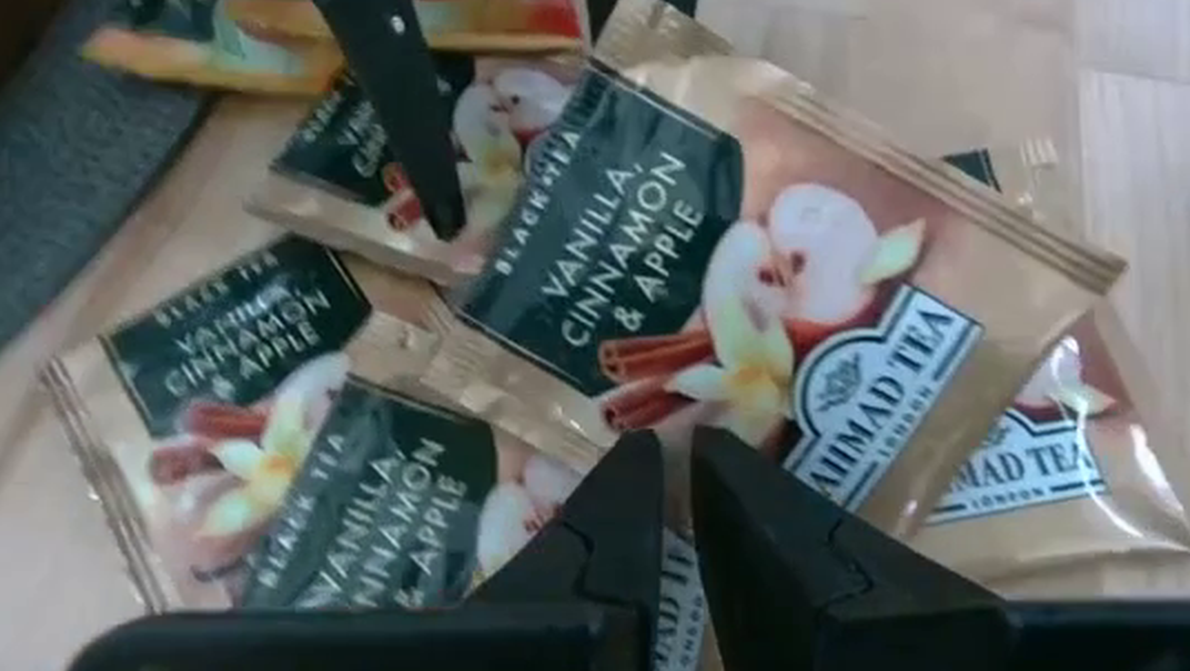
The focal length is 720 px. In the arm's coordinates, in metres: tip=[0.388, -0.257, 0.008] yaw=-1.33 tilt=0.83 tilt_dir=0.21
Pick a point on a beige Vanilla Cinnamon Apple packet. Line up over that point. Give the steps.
Beige Vanilla Cinnamon Apple packet: at (753, 278)
Going straight down, the gripper lands at: (670, 445)
Gap right in the image ~ 0.011 m
Gap up in the image ~ 0.018 m
Image right, in the arm's axes = (cos(yaw), sin(yaw)) = (cos(-1.33), sin(-1.33)) = (0.238, -0.971)
Image up, in the arm's axes = (-sin(yaw), cos(yaw)) = (0.971, 0.238)
Move = gap right * image right + gap up * image up = 0.011 * (0.238, -0.971) + 0.018 * (0.971, 0.238) = (0.020, -0.006) m
New position = tip + move = (0.388, -0.257) + (0.020, -0.006) = (0.408, -0.263) m
Length of the move = sqrt(0.020**2 + (-0.006)**2) = 0.021 m
Already lined up (within 0.02 m)? 0.021 >= 0.02, so no
